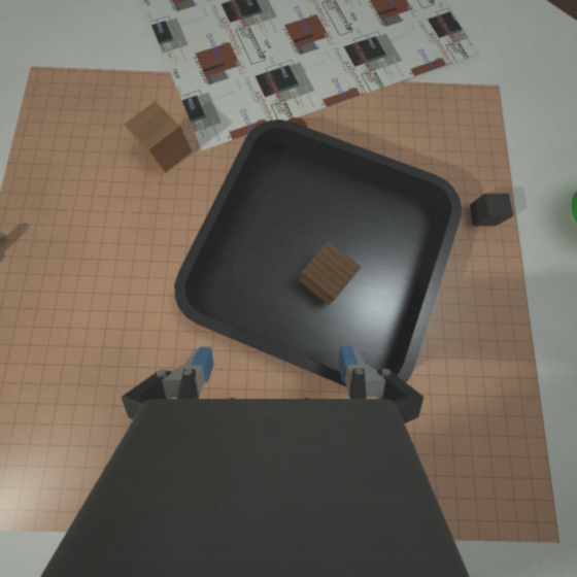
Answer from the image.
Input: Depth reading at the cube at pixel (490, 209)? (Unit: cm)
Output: 23.6 centimetres
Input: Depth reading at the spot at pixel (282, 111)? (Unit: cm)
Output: 27.4 centimetres
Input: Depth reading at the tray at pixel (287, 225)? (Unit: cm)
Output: 24.9 centimetres
